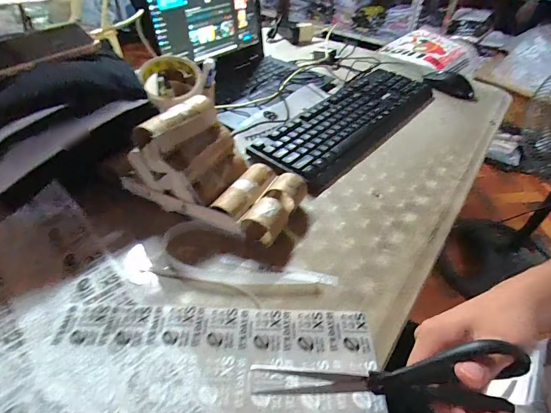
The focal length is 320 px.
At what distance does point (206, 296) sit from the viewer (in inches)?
12.76

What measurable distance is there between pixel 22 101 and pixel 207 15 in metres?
0.455

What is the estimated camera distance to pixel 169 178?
1.237 feet

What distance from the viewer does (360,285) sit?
343 mm

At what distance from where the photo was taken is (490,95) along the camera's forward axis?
2.424 ft

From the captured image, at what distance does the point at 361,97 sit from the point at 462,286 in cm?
104.7

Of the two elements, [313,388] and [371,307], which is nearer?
[313,388]

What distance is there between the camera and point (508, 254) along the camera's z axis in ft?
4.286

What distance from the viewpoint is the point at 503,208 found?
176.6 cm

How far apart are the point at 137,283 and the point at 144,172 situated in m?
0.134

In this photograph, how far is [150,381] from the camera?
262 millimetres

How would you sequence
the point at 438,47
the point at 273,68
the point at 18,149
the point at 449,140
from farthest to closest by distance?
the point at 438,47, the point at 273,68, the point at 449,140, the point at 18,149

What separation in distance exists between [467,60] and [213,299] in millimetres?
1352

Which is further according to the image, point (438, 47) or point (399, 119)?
point (438, 47)

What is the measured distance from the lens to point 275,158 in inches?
19.24

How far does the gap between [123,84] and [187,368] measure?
32.7 centimetres

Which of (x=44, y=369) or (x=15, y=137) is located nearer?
(x=44, y=369)

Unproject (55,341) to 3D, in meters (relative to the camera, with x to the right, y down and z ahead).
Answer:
(-0.194, 0.120, 0.284)

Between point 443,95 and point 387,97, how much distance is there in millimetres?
153

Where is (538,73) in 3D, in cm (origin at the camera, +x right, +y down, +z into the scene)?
(170.8, -86.1, 208.9)

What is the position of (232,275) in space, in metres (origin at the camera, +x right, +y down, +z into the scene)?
(-0.046, 0.075, 0.346)

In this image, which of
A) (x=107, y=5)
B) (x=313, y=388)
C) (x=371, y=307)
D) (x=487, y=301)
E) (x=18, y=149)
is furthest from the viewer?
(x=107, y=5)

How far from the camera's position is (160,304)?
31.2cm
